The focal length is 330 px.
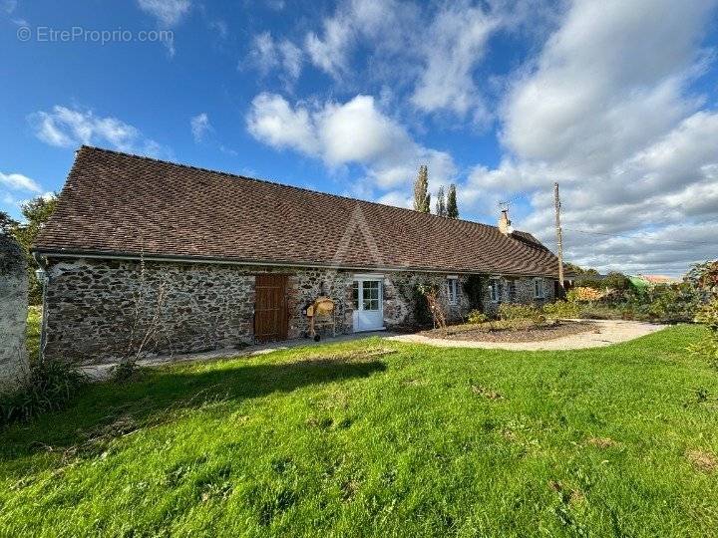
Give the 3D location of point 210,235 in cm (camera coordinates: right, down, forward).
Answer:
(-485, -109, 1094)

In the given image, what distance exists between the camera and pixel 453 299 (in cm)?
1659

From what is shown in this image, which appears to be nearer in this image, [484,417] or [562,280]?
[484,417]

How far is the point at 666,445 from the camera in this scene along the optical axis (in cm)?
398

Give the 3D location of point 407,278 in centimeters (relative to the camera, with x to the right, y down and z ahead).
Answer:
(214, 42, 1481)

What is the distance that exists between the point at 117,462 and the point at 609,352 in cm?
1048

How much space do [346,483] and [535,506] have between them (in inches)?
68.5

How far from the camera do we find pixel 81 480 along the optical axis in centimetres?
341

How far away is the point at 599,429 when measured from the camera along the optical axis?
14.3 feet

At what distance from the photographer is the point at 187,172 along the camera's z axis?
45.4ft

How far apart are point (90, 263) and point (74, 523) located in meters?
7.81

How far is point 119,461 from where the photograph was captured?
372cm

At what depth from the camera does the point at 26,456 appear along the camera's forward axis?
12.8 feet

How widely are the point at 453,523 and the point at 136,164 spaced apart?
14873 millimetres

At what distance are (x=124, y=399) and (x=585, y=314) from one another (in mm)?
20170

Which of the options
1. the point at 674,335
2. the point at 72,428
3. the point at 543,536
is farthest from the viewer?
the point at 674,335

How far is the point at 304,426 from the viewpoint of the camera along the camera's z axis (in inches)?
175

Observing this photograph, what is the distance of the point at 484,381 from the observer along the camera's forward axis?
6.08 m

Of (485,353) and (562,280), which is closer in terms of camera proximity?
(485,353)

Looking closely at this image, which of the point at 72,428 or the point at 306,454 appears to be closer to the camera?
the point at 306,454

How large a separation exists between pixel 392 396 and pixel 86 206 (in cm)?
1048

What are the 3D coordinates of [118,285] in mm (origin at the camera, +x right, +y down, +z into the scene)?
(-6477, 443, 8984)

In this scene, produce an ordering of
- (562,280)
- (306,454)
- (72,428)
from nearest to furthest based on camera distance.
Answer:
(306,454)
(72,428)
(562,280)
